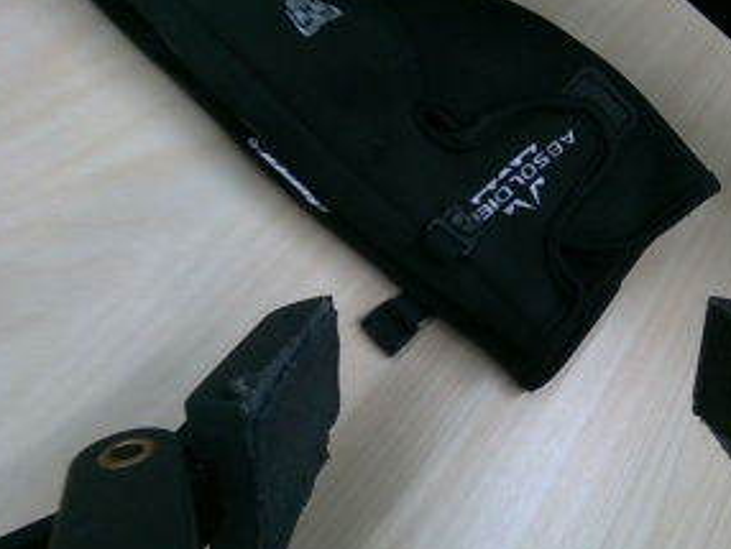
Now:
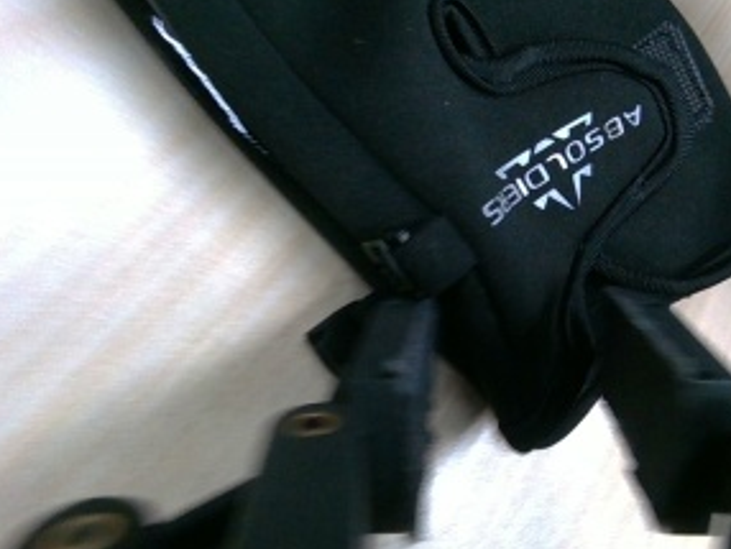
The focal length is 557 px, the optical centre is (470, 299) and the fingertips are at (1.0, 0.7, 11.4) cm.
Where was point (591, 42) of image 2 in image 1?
[528, 98]
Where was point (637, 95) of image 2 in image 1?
[569, 123]
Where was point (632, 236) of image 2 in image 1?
[586, 218]
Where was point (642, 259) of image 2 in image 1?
[597, 232]
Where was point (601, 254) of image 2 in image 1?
[564, 234]
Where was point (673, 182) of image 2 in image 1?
[611, 175]
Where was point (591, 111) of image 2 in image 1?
[535, 142]
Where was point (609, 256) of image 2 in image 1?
[570, 234]
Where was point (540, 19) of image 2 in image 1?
[489, 94]
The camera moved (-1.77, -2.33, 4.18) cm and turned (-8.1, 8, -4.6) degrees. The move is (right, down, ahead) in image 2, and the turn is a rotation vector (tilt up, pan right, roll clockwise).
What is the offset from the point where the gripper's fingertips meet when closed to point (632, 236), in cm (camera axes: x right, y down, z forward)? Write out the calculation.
In image 1: (586, 218)
Lens distortion: small
With the camera's turn undone = (586, 218) rotated by (8.1, -8, 4.6) degrees = (518, 144)
Parallax in x = 518 − 632 = -114 px
Pixels from centre = 518 − 470 = 48 px
Depth = (focal length × move right − pixels from centre × move ahead) / parallax = (557 × (-1.77) − 48 × 4.18) / (-114) = (-985.89 − 200.64) / (-114) = -1186.53 / (-114) = 10.4 cm
Right of the camera = (x − centre x) × depth / focal length = (632 − 470) × 10.4 / 557 = 3.0 cm
Down from the camera = (y − centre y) × depth / focal length = (236 − 299) × 10.4 / 557 = -1.2 cm
From the fingertips = (right, down, depth) − fingertips = (3.0, -1.2, 10.4) − (1.0, 0.7, 11.4) = (2.0, -1.9, -1.0) cm
Would closing now pinch that exact spot? no
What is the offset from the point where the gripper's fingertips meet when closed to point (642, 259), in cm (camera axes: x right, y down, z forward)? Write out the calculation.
In image 1: (597, 232)
Lens distortion: small
With the camera's turn undone = (597, 232) rotated by (8.1, -8, 4.6) degrees = (527, 160)
Parallax in x = 527 − 642 = -115 px
Pixels from centre = 527 − 470 = 57 px
Depth = (focal length × move right − pixels from centre × move ahead) / parallax = (557 × (-1.77) − 57 × 4.18) / (-115) = (-985.89 − 238.26) / (-115) = -1224.15 / (-115) = 10.6 cm
Right of the camera = (x − centre x) × depth / focal length = (642 − 470) × 10.6 / 557 = 3.3 cm
Down from the camera = (y − centre y) × depth / focal length = (259 − 299) × 10.6 / 557 = -0.8 cm
From the fingertips = (right, down, depth) − fingertips = (3.3, -0.8, 10.6) − (1.0, 0.7, 11.4) = (2.3, -1.5, -0.8) cm
Would closing now pinch that exact spot? maybe
